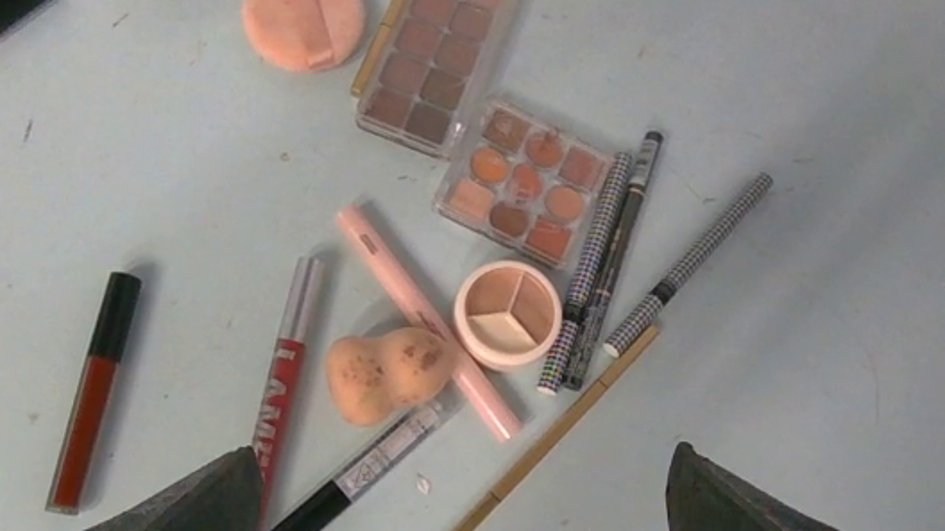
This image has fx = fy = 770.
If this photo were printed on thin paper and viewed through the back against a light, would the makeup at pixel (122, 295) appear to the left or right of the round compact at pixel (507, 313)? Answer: right
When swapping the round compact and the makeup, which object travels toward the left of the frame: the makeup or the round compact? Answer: the round compact
